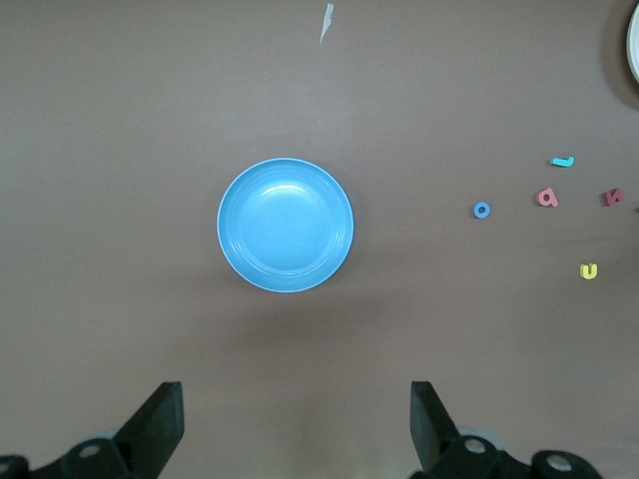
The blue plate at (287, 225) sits 57.6 centimeters from the camera.
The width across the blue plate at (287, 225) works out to 19.8 centimeters.
